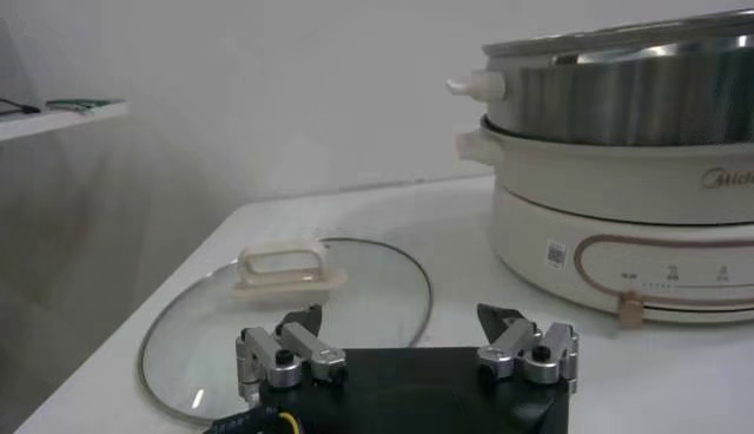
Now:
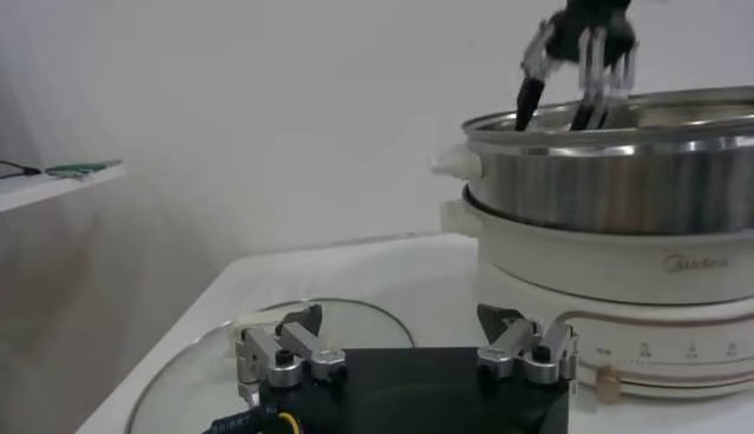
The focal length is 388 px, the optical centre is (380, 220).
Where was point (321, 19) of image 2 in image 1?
out of view
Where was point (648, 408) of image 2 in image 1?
[669, 335]
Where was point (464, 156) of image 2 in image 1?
[486, 77]
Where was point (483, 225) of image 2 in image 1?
[503, 150]
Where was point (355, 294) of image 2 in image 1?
[365, 234]
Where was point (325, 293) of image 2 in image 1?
[335, 233]
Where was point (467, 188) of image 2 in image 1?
[485, 117]
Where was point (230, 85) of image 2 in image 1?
[233, 19]
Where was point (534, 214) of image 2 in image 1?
[560, 131]
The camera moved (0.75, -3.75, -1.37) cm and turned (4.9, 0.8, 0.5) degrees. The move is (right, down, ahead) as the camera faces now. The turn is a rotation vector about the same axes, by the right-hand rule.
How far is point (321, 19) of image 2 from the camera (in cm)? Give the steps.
In image 1: out of view, so can't triangulate
Depth by eye ≈ 61.9 cm
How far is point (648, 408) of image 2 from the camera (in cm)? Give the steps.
In image 1: (669, 335)
Lens distortion: small
With the camera's turn undone = (669, 335) rotated by (-4.9, -0.8, -0.5) degrees = (670, 368)
Parallax in y = 368 - 408 = -40 px
Pixels from centre = 368 - 220 = 148 px
Depth = (focal length × move down - pixels from centre × move ahead) / parallax = (388 × (-3.75) - 148 × (-1.37)) / (-40) = (-1455 - (-202.76)) / (-40) = -1252.24 / (-40) = 31.3 cm
